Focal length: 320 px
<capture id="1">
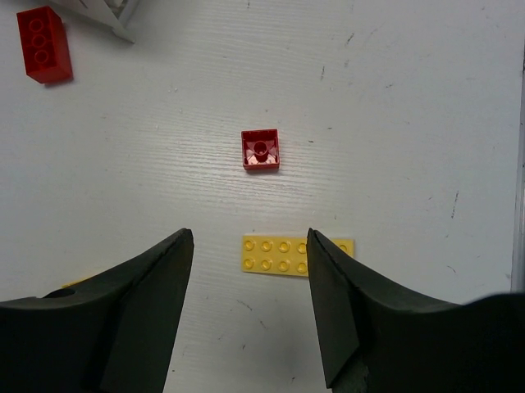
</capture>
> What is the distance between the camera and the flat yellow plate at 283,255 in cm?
Approx. 27.3 cm.
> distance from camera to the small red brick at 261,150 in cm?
Approx. 28.7 cm.
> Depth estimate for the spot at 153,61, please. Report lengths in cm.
Approx. 31.7 cm.
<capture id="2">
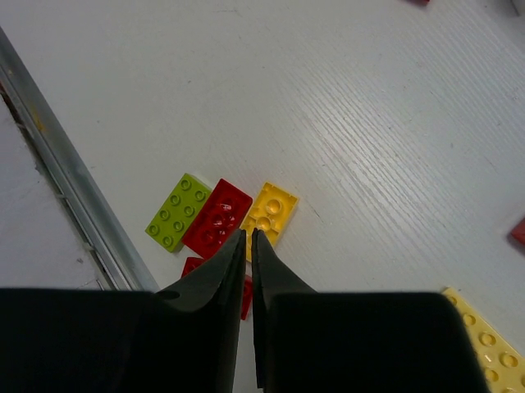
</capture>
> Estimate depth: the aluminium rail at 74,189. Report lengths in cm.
Approx. 32.3 cm.
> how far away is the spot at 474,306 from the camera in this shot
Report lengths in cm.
Approx. 24.4 cm.
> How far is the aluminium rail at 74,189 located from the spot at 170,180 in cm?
Approx. 10.6 cm.
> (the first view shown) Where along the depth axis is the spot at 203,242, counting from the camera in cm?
Approx. 29.6 cm.
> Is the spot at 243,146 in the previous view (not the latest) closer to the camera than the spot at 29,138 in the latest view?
Yes.
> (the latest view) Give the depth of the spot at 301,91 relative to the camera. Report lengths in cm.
Approx. 28.3 cm.
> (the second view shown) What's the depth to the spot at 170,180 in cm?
Approx. 30.1 cm.
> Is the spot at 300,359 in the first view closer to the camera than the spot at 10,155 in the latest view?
Yes.
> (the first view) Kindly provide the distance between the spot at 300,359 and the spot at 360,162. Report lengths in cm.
Approx. 18.7 cm.
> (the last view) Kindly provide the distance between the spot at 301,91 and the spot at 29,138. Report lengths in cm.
Approx. 28.9 cm.
